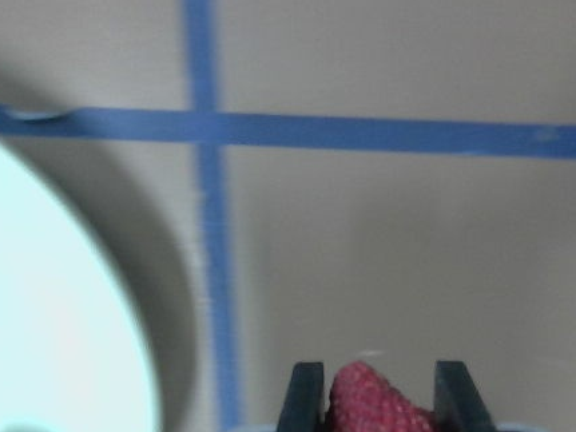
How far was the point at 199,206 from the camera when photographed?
0.20 m

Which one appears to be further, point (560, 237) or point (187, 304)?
point (187, 304)

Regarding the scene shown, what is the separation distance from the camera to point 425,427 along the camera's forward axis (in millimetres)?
126

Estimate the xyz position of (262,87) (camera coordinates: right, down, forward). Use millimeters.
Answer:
(-7, -38, 188)

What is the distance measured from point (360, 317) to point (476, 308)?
0.04m

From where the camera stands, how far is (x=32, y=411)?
23.2 centimetres

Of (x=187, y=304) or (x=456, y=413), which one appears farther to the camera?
(x=187, y=304)

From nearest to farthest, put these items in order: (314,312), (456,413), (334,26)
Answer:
(456,413)
(334,26)
(314,312)

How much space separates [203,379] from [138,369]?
0.03 m

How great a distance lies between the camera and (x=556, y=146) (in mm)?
176

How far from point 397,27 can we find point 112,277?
11.2cm

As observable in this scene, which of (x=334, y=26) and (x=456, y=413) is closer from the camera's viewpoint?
(x=456, y=413)

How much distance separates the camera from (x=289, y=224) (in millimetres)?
198

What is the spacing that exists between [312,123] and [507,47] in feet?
0.19

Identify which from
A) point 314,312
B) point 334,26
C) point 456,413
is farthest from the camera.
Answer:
point 314,312

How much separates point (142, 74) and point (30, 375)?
11.6cm

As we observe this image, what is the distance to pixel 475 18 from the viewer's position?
0.17 m

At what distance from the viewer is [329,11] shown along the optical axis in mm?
178

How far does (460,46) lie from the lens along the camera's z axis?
0.17 m

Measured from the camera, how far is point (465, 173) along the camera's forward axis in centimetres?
18.3

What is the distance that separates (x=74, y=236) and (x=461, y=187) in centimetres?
11.7

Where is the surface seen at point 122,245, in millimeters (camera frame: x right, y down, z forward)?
(-54, 10, 210)

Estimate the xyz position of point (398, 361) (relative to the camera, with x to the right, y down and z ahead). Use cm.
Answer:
(3.7, 4.9, 20.5)
